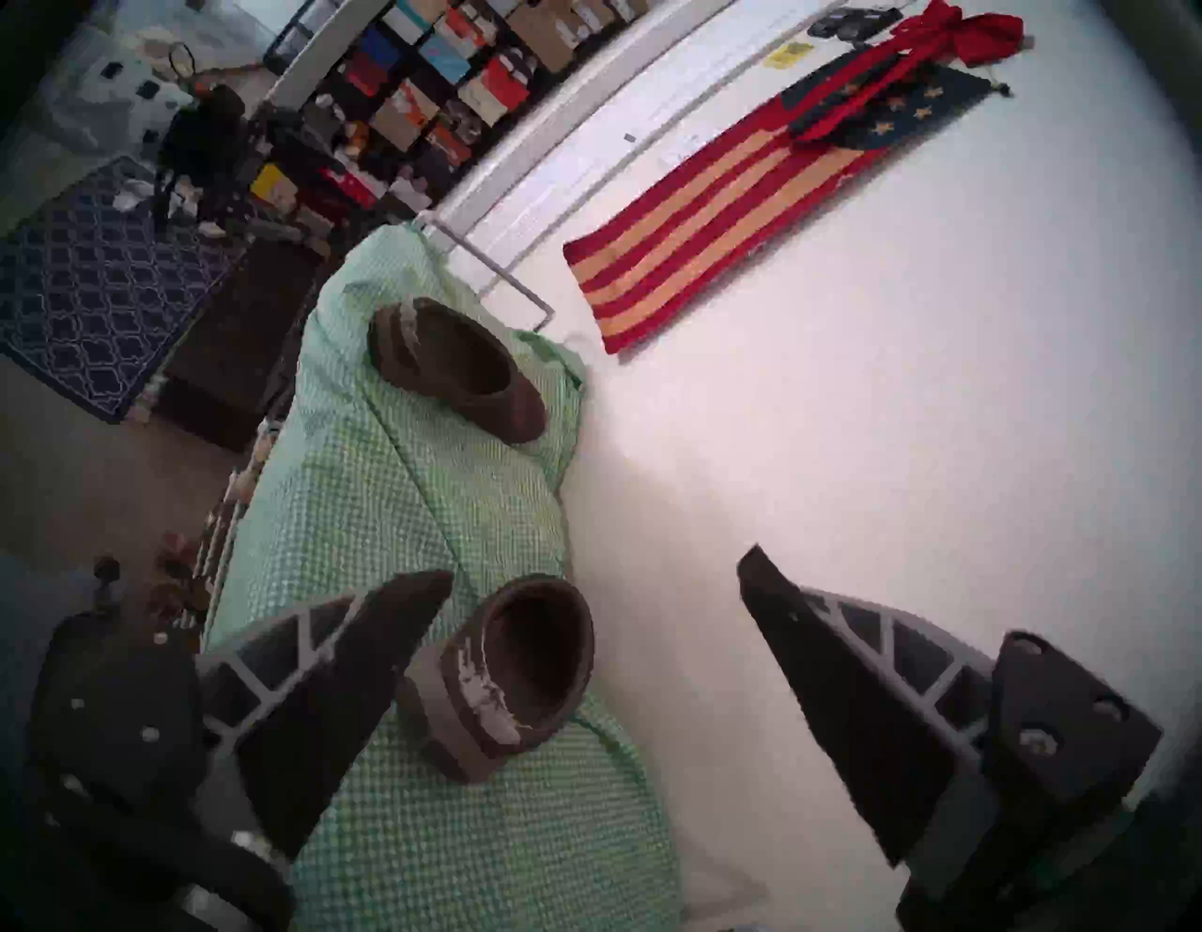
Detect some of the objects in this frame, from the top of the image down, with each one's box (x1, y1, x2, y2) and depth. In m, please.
- yellow sticky note: [764, 41, 814, 70]; 0.822 m
- american flag: [563, 51, 992, 354]; 0.783 m
- green checkered cloth: [208, 226, 680, 932]; 0.347 m
- brown shoe: [368, 297, 547, 445]; 0.426 m
- brown shoe: [397, 575, 594, 783]; 0.214 m

